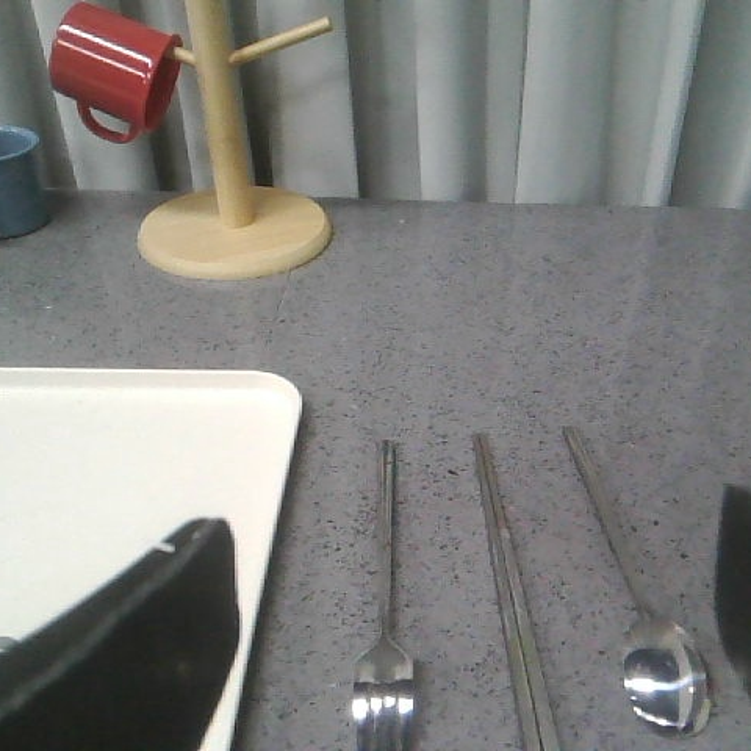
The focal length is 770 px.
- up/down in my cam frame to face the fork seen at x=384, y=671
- Down from the camera's view.
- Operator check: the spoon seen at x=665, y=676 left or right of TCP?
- Right, no doubt.
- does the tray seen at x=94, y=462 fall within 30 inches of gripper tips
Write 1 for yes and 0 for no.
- 1
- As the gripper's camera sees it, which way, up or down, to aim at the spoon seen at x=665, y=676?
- Down, in the camera frame.
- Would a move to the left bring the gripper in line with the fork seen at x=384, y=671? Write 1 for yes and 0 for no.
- 1
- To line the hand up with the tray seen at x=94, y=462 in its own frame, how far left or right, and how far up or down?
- You'd move 8.0 inches left and 4.9 inches down.
